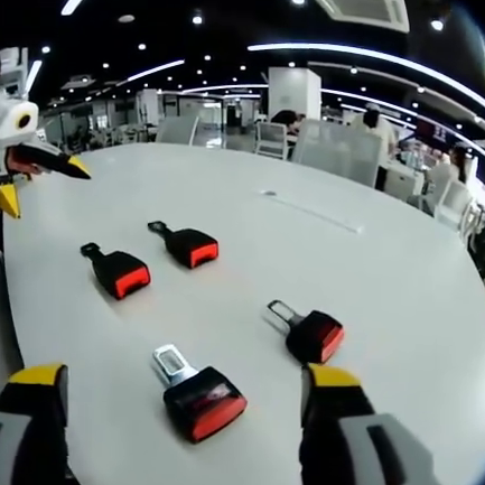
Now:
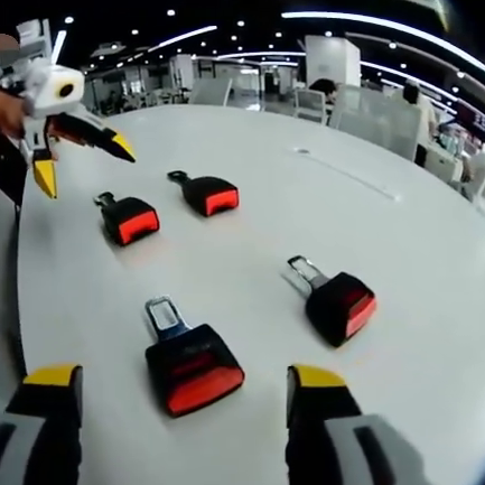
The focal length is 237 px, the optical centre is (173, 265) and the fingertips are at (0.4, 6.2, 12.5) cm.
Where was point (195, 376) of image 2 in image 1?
[208, 407]
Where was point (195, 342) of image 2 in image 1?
[203, 381]
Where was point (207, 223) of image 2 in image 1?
[192, 274]
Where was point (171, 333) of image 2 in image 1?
[181, 377]
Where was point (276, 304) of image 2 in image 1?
[260, 343]
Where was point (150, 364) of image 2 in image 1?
[167, 404]
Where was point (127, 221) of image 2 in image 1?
[121, 277]
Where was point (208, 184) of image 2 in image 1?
[190, 237]
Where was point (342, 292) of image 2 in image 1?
[315, 327]
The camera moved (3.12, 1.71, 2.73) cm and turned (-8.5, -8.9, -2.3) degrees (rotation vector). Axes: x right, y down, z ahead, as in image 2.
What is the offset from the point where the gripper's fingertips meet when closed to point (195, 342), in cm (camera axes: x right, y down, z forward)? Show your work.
In image 1: (203, 381)
Lens distortion: noticeable, but triangulation still works here
With the camera's turn undone = (203, 381) rotated by (8.5, 8.9, 2.3) degrees = (235, 345)
Shift in x = 235 - 195 = 40 px
Pixels from centre = 235 - 173 = 62 px
Depth = (focal length × move right - pixels from centre × move ahead) / shift = (237 × 3.12 - 62 × 2.73) / 40 = (739.44 - 169.26) / 40 = 570.18 / 40 = 14.3 cm
Right of the camera ≈ 1.3 cm
Down from the camera ≈ 4.8 cm
Offset = (right, down, depth) - fingertips = (1.3, 4.8, 14.3) - (0.4, 6.2, 12.5) = (0.9, -1.4, 1.8) cm
Between the fingers? no
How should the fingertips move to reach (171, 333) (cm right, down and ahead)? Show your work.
In image 1: (181, 377)
Lens distortion: small
With the camera's turn undone = (181, 377) rotated by (8.5, 8.9, 2.3) degrees = (213, 339)
Shift in x = 213 - 171 = 42 px
Pixels from centre = 213 - 173 = 40 px
Depth = (focal length × move right - pixels from centre × move ahead) / shift = (237 × 3.12 - 40 × 2.73) / 42 = (739.44 - 109.2) / 42 = 630.24 / 42 = 15.0 cm
Right of the camera = (x - centre x) × depth / focal length = (171 - 173) × 15.0 / 237 = -0.1 cm
Down from the camera = (y - centre y) × depth / focal length = (333 - 265) × 15.0 / 237 = 4.3 cm
Offset = (right, down, depth) - fingertips = (-0.1, 4.3, 15.0) - (0.4, 6.2, 12.5) = (-0.5, -1.9, 2.5) cm
Between the fingers? no
